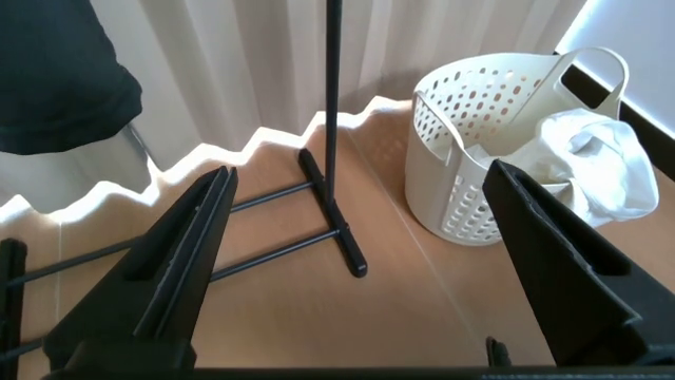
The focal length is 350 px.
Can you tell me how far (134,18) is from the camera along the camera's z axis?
662mm

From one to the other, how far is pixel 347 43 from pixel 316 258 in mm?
561

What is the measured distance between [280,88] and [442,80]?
412 mm

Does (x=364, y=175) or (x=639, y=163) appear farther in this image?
(x=364, y=175)

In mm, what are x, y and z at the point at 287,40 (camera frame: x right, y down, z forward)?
(-108, -343, 795)

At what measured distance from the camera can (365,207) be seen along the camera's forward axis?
3.116 ft

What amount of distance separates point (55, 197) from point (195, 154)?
0.351 m

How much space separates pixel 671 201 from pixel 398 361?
0.916 m

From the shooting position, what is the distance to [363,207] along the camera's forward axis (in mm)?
950

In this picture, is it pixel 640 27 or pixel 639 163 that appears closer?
pixel 639 163

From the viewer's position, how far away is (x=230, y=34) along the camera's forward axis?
777mm

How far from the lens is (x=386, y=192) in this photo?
0.980 m

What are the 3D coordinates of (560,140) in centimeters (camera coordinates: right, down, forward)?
(43.1, -9.2, 65.0)

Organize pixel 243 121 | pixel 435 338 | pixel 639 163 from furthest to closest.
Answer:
pixel 243 121, pixel 435 338, pixel 639 163

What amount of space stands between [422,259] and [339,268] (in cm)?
21.0

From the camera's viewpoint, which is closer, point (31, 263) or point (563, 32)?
point (31, 263)

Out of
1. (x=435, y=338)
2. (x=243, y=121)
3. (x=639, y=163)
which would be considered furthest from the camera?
(x=243, y=121)

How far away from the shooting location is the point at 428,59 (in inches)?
41.35

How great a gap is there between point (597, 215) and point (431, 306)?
0.378m

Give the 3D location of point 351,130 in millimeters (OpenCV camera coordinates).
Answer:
(57, -192, 1124)

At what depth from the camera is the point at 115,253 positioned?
85.0 cm

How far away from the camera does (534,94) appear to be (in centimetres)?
85.1

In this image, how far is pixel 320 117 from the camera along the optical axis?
110.7cm
